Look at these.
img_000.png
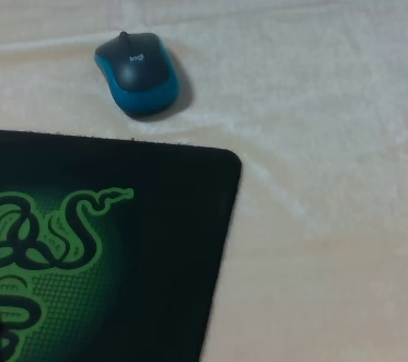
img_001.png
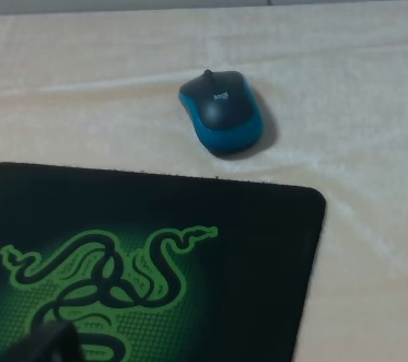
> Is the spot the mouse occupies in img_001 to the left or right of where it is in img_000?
right
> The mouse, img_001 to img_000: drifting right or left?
left
